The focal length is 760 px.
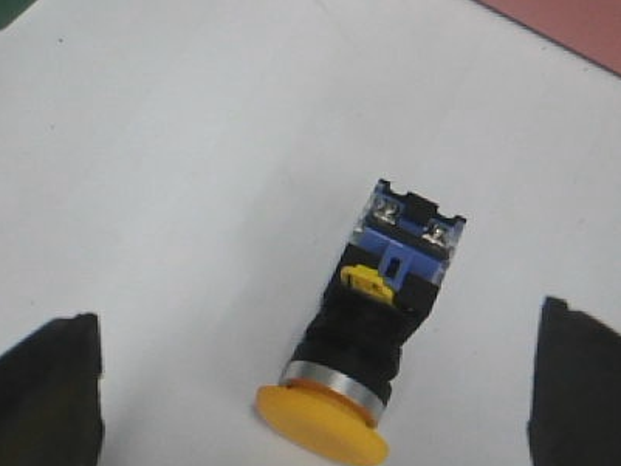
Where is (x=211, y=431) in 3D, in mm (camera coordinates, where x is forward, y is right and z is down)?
(229, -29, 58)

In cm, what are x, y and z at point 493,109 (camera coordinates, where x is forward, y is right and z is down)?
(28.8, 7.0, -4.7)

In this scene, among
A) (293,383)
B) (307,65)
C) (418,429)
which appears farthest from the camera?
(307,65)

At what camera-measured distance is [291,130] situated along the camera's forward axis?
10.76 inches

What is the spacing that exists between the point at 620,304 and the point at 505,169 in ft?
0.199

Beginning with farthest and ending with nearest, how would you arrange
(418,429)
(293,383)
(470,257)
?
(470,257) → (418,429) → (293,383)

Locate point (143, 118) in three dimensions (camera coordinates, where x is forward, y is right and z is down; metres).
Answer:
(0.267, -0.059, -0.041)

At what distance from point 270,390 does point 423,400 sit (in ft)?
0.188

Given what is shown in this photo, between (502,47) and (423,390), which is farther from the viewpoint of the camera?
(502,47)

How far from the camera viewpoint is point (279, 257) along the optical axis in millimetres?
254

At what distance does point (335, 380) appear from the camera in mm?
204

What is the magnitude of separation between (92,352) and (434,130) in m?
0.195

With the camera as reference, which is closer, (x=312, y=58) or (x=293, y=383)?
(x=293, y=383)

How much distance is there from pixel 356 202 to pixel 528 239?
0.204 feet

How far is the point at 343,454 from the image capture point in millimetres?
216

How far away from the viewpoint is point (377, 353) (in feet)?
0.691

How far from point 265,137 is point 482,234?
3.31 inches

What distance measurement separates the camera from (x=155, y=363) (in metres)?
0.235

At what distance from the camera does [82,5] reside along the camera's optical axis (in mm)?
282

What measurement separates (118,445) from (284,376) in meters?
0.053

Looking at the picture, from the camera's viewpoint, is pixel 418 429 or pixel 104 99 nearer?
pixel 418 429

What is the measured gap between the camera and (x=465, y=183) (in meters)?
0.274

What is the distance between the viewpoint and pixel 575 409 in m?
0.103
